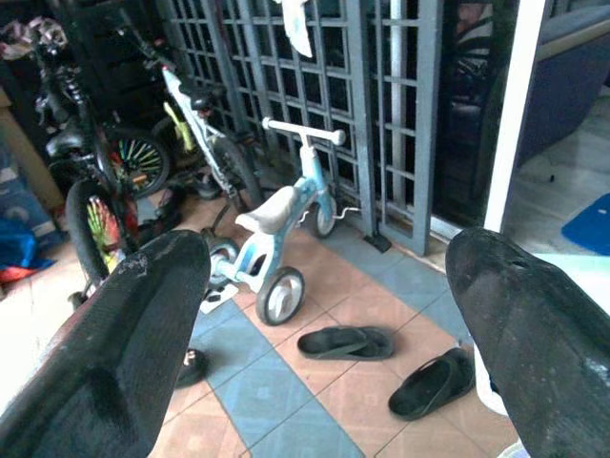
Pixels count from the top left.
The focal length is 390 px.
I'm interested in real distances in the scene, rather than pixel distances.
Could you work out the distance between the point at column 292, row 100 and the point at column 399, row 132? -> That's roughly 17.5 inches.
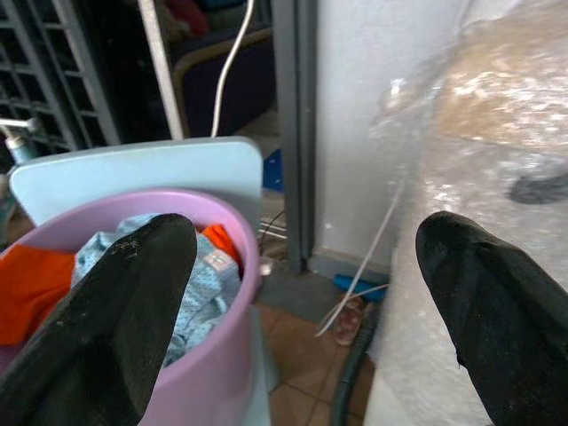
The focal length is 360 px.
Could you work out the distance between the point at column 490, row 285 and the point at column 302, row 138? -> That's roughly 31.7 inches.
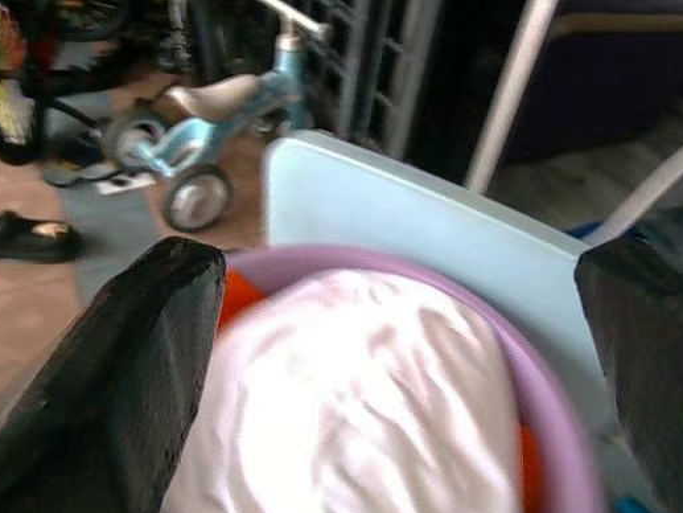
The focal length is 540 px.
Could you work out the distance between the point at column 432, row 380 and the point at column 386, row 276? -> That's roughly 4.2 inches.
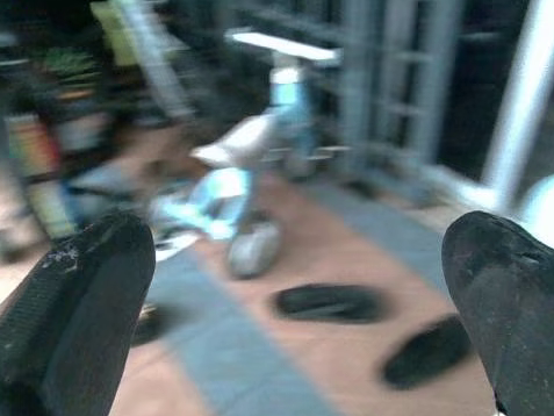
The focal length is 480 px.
Could you work out the distance between the point at column 540, row 282 and the point at column 517, row 108? -> That's roughly 43.4 inches.
